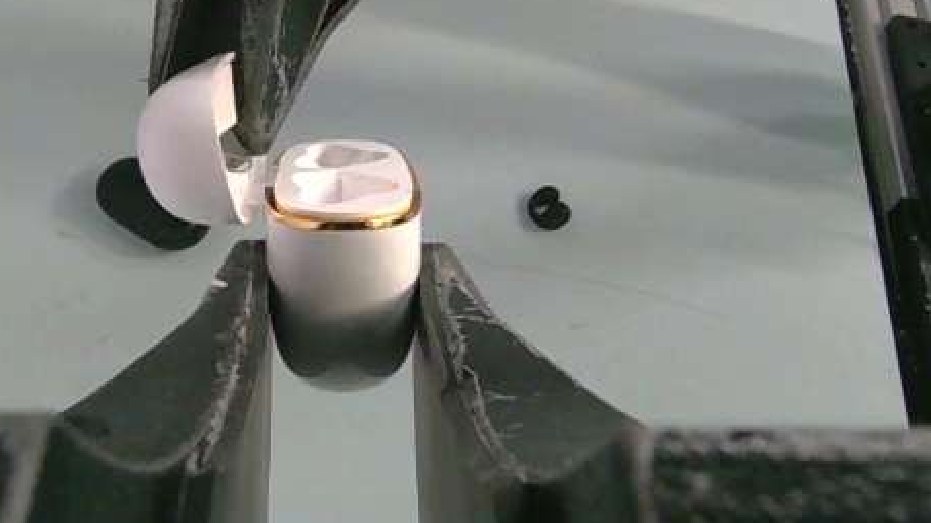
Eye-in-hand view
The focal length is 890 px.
Please report the distance between the fingertips and the white charging case @ (345, 238). Answer in centimeters. Leave out the unit. 3.2
